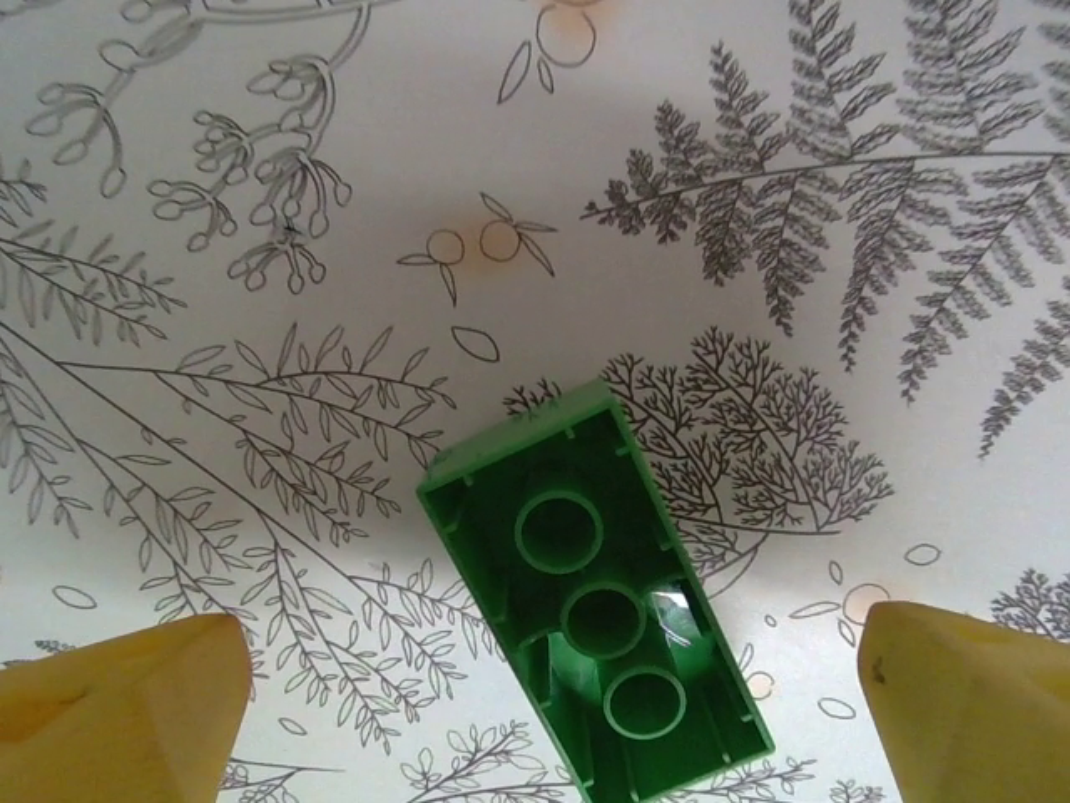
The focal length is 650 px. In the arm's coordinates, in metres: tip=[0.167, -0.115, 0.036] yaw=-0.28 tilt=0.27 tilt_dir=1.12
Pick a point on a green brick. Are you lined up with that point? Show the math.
Green brick: pixel (594, 644)
Where the gripper would land: (549, 606)
Gap right in the picture ≈ 0.008 m
Gap up in the picture ≈ -0.005 m
Picture right, in the arm's axes = (cos(yaw), sin(yaw)) = (cos(-0.28), sin(-0.28)) = (0.961, -0.276)
Picture up, in the arm's axes = (-sin(yaw), cos(yaw)) = (0.276, 0.961)
Move = gap right × picture right + gap up × picture up = 0.008 × (0.961, -0.276) + (-0.005) × (0.276, 0.961) = (0.006, -0.007) m
Goal = tip + move = (0.167, -0.115) + (0.006, -0.007) = (0.173, -0.122) m
Length of the move = √(0.006² + (-0.007)²) = 0.009 m
Lined up (within 0.02 m)? 0.009 < 0.02, so yes
